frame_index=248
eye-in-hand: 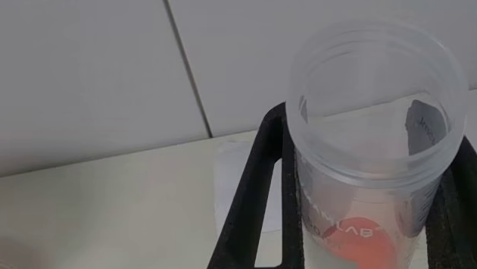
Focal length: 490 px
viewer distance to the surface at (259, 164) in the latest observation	10.6 centimeters
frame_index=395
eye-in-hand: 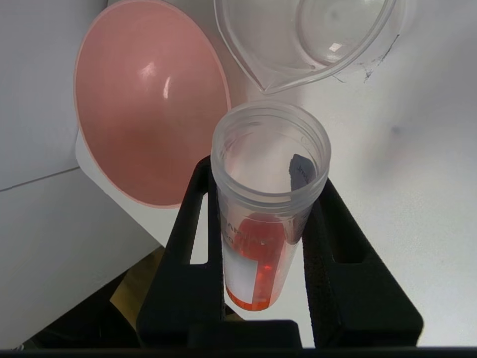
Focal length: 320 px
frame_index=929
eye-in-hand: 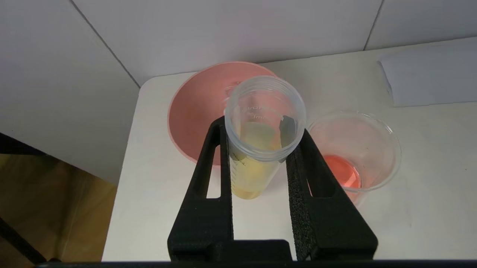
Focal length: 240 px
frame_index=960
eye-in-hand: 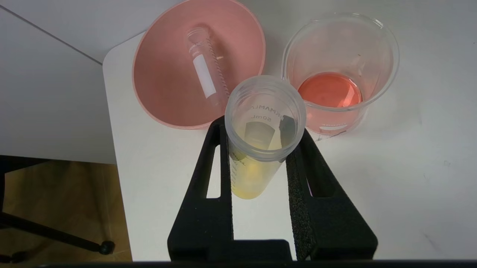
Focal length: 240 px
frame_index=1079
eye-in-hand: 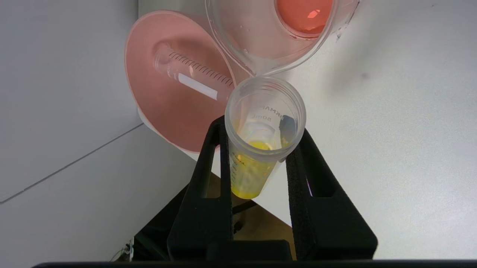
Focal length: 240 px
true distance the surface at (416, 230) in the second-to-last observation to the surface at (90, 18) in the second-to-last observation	45.9 centimeters
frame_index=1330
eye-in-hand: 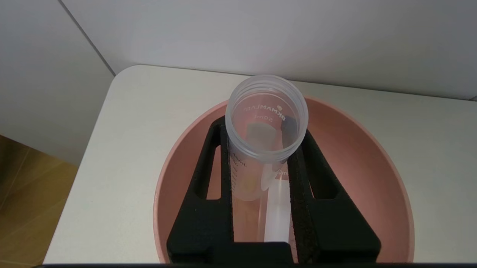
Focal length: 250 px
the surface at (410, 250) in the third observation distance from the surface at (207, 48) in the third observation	37.1 centimeters
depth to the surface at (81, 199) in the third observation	125.3 centimeters
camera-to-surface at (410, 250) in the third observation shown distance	25.4 centimeters
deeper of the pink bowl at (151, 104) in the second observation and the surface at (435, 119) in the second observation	the pink bowl at (151, 104) in the second observation
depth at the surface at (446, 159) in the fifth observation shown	21.8 centimeters
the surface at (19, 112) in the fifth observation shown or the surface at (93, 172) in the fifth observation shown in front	the surface at (19, 112) in the fifth observation shown
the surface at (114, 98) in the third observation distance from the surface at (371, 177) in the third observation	46.8 centimeters
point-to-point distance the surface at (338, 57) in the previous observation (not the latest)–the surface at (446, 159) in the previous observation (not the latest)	13.6 centimeters
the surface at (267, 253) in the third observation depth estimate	6.1 centimeters
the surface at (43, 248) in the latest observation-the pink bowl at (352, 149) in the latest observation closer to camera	the pink bowl at (352, 149) in the latest observation
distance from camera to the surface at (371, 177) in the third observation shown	26.1 centimeters
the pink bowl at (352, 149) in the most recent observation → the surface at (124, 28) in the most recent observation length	21.6 centimeters
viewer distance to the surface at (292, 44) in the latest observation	21.8 centimeters
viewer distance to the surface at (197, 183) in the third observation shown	8.7 centimeters
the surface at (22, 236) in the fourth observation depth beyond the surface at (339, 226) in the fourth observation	136.5 centimeters
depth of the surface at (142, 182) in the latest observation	22.2 centimeters
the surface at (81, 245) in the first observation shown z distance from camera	39.8 centimeters
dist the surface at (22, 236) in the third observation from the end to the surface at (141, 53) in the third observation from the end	179.9 centimeters
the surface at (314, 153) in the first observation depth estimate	9.0 centimeters
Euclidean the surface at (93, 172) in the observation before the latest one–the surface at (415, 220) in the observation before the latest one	46.7 centimeters
